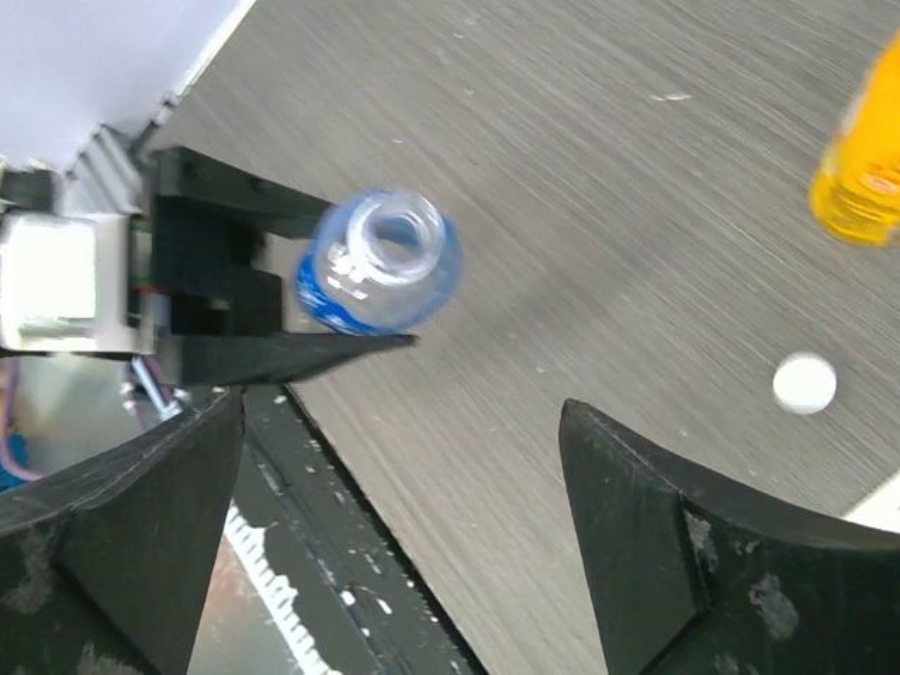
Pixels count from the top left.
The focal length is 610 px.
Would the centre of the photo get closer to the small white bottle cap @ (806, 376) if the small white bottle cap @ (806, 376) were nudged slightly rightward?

no

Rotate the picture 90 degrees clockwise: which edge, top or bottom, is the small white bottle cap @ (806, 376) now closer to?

bottom

